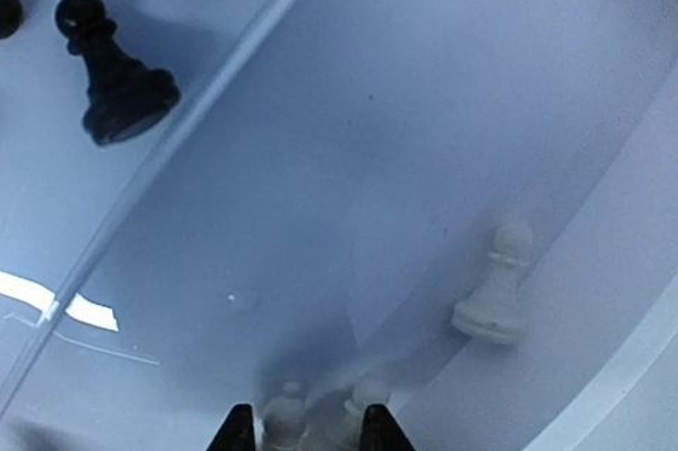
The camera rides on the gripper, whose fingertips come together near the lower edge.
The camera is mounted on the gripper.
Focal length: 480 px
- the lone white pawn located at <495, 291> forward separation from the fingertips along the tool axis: 0.010 m
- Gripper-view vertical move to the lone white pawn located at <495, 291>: up
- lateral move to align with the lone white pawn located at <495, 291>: 0.038 m to the right
